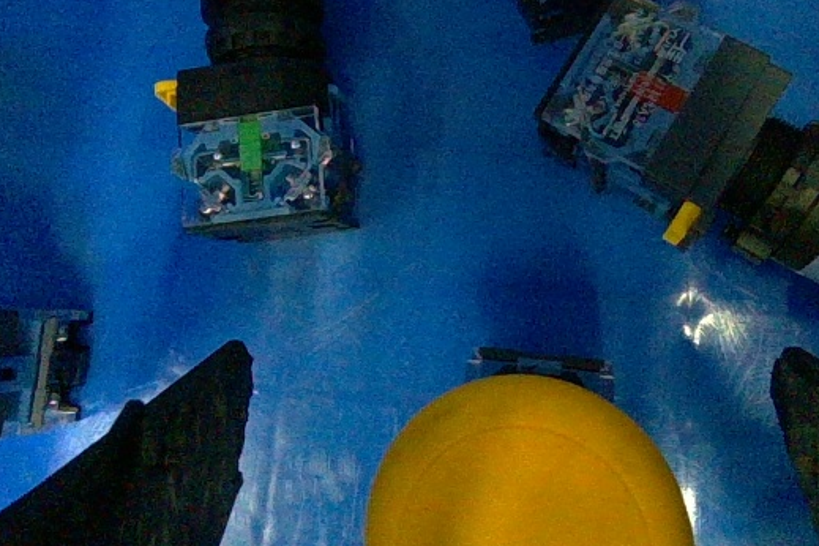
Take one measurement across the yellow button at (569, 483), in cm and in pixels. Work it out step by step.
Actual size ≈ 3.6 cm
Edge pixels: (374, 483), (676, 483)
Apparent size = 676 - 374 = 302 px
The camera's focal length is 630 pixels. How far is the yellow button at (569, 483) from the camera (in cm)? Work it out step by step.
Distance from the camera = focal length × actual size / apparent size = 630 × 3.6 / 302 = 7.5 cm
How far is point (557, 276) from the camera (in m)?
0.15
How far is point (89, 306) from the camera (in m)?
0.17
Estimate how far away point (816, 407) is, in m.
0.09
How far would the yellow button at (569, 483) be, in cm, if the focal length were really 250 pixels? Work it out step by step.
Distance from the camera = focal length × actual size / apparent size = 250 × 3.6 / 302 = 3.0 cm
